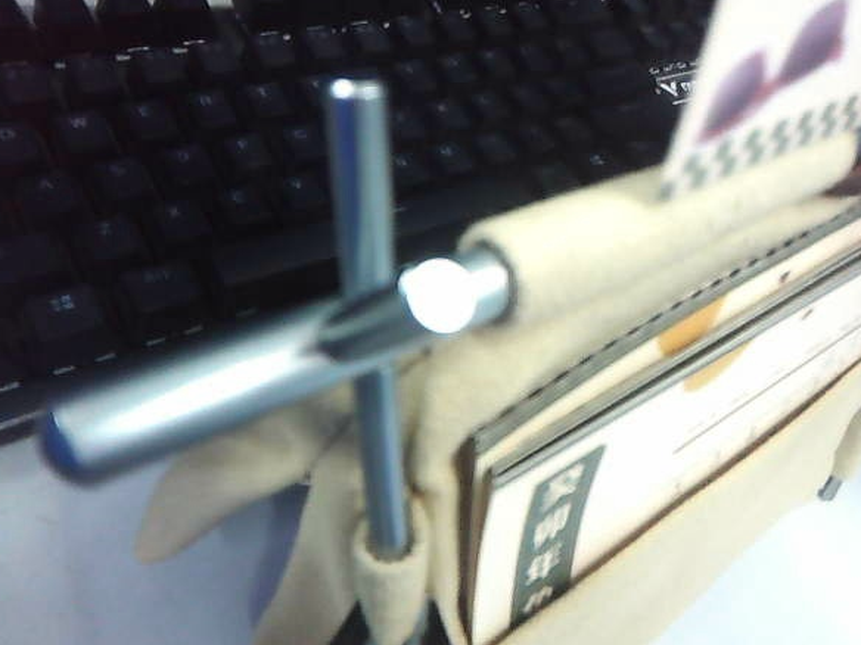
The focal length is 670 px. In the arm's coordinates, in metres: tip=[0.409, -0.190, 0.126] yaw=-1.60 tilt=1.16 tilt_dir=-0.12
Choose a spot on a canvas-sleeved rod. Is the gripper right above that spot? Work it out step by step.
Canvas-sleeved rod: pixel (363, 284)
Spot straight below the gripper: (395, 611)
Offset right in the picture ≈ -0.012 m
Offset up in the picture ≈ 0.021 m
Picture right, in the arm's axes = (cos(yaw), sin(yaw)) = (cos(-1.60), sin(-1.60)) = (-0.029, -1.000)
Picture up, in the arm's axes = (-sin(yaw), cos(yaw)) = (1.000, -0.029)
Move = offset right × picture right + offset up × picture up = -0.012 × (-0.029, -1.000) + 0.021 × (1.000, -0.029) = (0.021, 0.011) m
Target = tip + move = (0.409, -0.190) + (0.021, 0.011) = (0.430, -0.179) m
Distance to move = √(0.021² + 0.011²) = 0.024 m
Lined up (within 0.02 m)? 0.024 ≥ 0.02, so no
